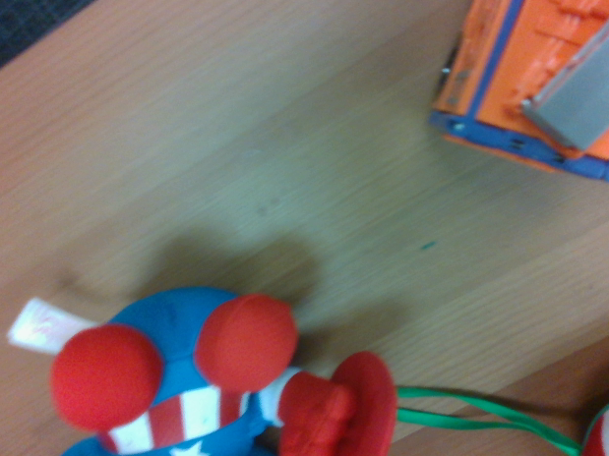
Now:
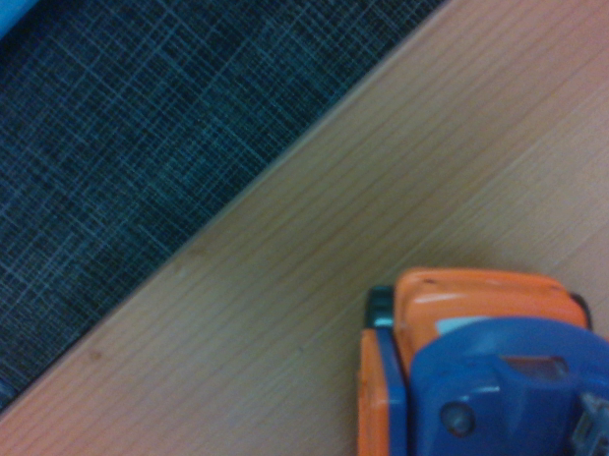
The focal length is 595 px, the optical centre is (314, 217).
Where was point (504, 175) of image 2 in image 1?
out of view
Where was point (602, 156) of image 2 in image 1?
out of view
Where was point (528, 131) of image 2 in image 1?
out of view
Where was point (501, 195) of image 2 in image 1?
out of view
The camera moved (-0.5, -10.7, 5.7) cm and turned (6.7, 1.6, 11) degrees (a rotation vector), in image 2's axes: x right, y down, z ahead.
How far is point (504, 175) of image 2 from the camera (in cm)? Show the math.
Same point in image 1: out of view, so can't triangulate
Depth by eye ≈ 17.2 cm
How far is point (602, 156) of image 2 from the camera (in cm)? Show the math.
Same point in image 1: out of view, so can't triangulate
Depth by eye ≈ 17.1 cm
